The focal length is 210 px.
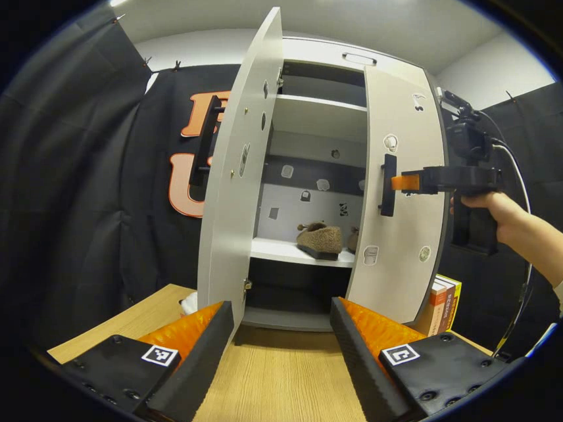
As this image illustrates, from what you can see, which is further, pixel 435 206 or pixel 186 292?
pixel 186 292

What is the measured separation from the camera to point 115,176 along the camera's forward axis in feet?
2.484

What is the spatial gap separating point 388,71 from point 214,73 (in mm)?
969

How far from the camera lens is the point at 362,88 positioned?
1.833 ft

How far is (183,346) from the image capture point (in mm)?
75

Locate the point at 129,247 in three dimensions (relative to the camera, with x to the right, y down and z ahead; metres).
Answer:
(-0.764, 0.211, 0.845)

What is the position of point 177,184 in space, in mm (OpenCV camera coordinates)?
(-502, -145, 927)

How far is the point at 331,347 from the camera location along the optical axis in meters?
0.554

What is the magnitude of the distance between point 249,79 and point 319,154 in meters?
0.556

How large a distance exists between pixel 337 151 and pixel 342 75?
13.28 inches

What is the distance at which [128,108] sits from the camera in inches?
29.66

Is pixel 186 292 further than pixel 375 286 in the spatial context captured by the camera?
Yes

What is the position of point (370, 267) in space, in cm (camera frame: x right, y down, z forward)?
(22.1, 15.9, 47.4)

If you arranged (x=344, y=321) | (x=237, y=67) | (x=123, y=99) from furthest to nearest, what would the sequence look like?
1. (x=237, y=67)
2. (x=123, y=99)
3. (x=344, y=321)

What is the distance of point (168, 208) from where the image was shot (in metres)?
0.951

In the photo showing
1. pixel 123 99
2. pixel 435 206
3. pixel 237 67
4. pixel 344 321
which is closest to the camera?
pixel 344 321

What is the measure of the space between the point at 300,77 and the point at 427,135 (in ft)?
1.475

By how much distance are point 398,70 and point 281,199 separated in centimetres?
69.6

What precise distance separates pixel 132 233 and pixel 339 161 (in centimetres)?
103.6

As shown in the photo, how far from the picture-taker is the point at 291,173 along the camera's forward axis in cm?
77.8

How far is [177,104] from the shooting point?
929 mm

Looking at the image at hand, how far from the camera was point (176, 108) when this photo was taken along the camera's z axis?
929 millimetres

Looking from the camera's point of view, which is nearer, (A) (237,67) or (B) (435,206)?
(B) (435,206)
